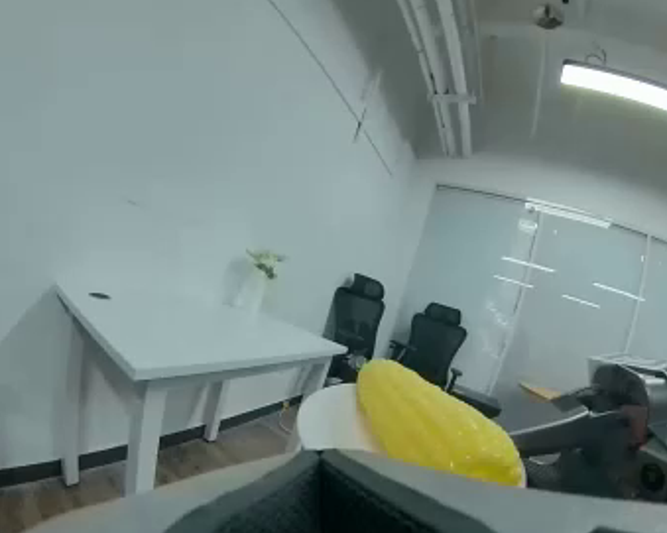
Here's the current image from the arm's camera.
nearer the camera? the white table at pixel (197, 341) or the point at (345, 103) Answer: the white table at pixel (197, 341)
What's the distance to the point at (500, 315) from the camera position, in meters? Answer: approximately 2.66 m
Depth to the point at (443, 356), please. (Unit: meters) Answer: approximately 2.59 m
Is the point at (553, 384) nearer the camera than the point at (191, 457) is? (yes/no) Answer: no
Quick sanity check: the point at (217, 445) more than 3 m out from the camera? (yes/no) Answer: no
